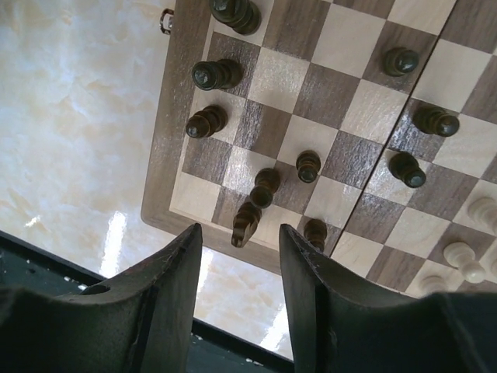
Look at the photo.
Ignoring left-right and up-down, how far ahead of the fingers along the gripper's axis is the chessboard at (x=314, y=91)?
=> ~7.8 cm
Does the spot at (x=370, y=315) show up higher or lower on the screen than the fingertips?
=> lower
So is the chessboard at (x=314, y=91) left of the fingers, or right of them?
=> right
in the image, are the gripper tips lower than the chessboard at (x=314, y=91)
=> yes
